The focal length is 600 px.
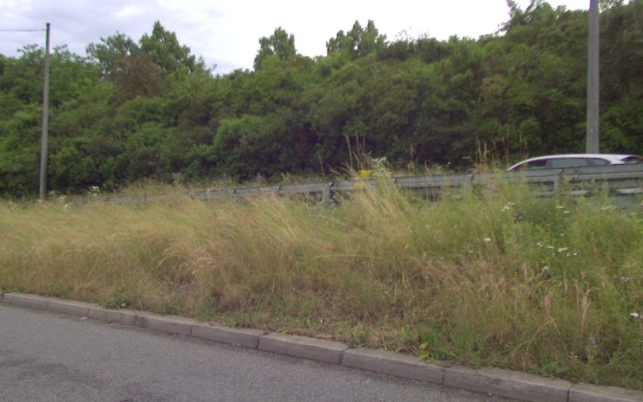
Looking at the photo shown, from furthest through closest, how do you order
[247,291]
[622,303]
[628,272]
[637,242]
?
[247,291], [637,242], [628,272], [622,303]

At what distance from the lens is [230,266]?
8.06m

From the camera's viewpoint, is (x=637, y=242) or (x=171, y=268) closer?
(x=637, y=242)

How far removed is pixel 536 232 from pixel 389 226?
62.9 inches

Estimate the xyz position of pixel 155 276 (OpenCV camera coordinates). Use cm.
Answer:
(-241, 106, 850)

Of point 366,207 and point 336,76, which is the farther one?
point 336,76

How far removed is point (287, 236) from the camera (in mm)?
8046

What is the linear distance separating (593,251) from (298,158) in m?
23.3

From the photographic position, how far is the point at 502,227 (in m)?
6.94

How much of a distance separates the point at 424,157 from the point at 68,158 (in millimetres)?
20328

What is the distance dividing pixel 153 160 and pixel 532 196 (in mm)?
28084

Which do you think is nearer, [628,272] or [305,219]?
[628,272]

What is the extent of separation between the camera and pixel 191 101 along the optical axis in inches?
1415

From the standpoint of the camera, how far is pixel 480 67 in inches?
1000

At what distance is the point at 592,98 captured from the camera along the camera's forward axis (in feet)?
66.7

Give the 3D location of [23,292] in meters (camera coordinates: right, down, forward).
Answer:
(-4.73, 1.41, 9.16)

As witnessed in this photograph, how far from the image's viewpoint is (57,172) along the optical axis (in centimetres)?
3414

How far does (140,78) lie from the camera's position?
4144 cm

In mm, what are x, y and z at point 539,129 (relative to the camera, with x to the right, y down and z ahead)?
(7725, -2503, 22318)

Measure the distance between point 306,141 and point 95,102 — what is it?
26.9 metres

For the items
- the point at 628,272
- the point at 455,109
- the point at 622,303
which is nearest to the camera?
the point at 622,303

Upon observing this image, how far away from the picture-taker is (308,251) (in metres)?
7.08

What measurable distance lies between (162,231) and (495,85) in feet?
55.3
